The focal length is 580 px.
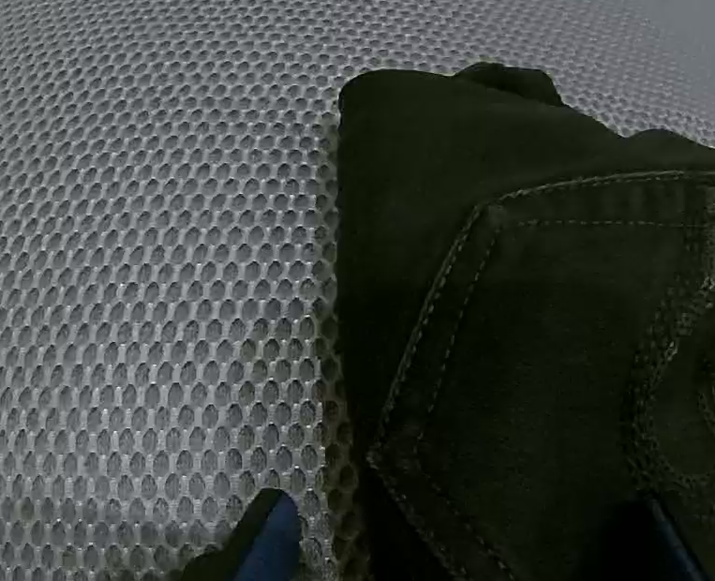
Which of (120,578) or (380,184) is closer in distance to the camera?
(120,578)

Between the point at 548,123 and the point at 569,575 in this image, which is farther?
the point at 548,123

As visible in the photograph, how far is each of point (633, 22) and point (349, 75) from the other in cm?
15.5

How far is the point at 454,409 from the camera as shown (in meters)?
0.117

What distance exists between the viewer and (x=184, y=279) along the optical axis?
0.485 feet

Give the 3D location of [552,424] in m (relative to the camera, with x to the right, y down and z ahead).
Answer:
(0.040, 0.028, 0.113)

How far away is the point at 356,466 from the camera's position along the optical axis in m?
0.133

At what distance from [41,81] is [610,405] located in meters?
0.199

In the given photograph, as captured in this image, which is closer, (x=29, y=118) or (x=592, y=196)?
(x=592, y=196)

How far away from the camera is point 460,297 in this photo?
123 mm

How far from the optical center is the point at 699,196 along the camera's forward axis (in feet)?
0.413

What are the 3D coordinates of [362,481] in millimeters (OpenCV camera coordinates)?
(0, 41, 121)

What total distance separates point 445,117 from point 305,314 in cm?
6.3

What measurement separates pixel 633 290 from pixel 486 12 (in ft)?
0.497

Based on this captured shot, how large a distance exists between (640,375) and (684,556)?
0.144 feet

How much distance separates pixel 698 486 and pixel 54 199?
185 millimetres

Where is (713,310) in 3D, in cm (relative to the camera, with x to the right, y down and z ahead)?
(8.3, 0.3, 11.8)

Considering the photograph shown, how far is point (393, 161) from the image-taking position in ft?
0.478

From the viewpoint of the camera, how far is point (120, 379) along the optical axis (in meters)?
0.135

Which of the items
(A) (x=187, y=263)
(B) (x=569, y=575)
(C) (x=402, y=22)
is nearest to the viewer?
(B) (x=569, y=575)

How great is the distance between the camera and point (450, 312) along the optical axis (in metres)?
0.123

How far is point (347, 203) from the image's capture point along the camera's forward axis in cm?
14.9

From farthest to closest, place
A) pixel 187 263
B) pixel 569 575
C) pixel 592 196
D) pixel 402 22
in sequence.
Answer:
pixel 402 22
pixel 187 263
pixel 592 196
pixel 569 575
